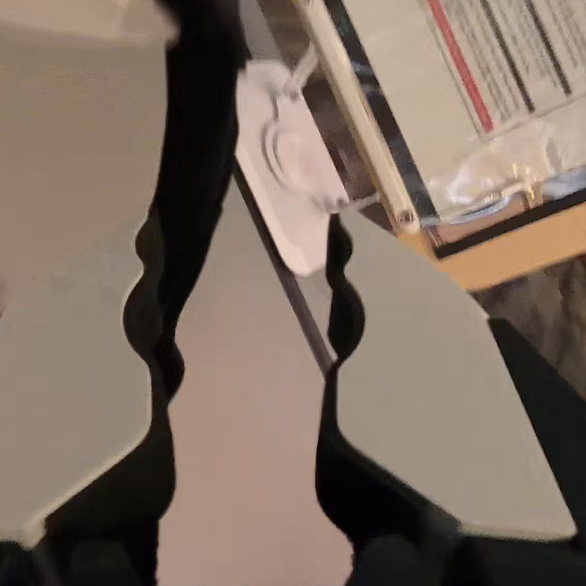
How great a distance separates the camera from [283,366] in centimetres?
50.0

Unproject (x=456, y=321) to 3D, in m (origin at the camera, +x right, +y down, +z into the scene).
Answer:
(0.026, 0.004, 0.096)

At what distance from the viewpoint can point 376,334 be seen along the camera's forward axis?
3.63 inches

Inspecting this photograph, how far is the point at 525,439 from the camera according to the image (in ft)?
0.253

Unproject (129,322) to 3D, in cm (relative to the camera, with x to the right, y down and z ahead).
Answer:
(-2.8, 0.5, 9.3)

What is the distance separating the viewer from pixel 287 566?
0.441m

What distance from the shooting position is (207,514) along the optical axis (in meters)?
0.397

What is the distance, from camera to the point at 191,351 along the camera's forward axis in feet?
1.387

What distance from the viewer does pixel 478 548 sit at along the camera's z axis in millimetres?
66

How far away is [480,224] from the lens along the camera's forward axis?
0.448 m

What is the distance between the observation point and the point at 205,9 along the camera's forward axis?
8.1 cm

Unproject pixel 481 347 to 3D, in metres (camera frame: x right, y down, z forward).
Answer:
(0.029, 0.008, 0.091)
